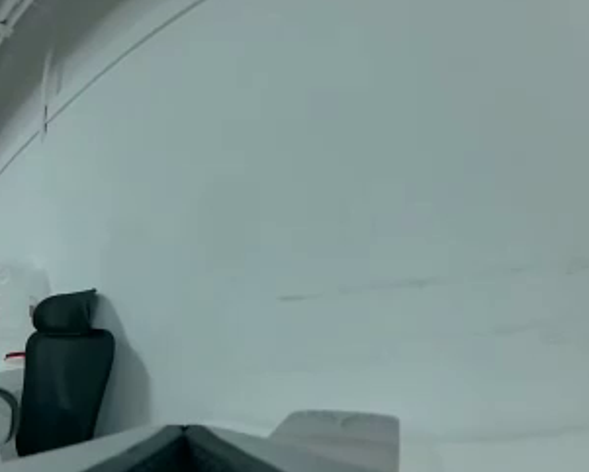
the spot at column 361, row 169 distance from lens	678 mm
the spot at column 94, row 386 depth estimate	672 mm
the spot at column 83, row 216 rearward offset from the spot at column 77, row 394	294 mm
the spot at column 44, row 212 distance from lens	1077 mm
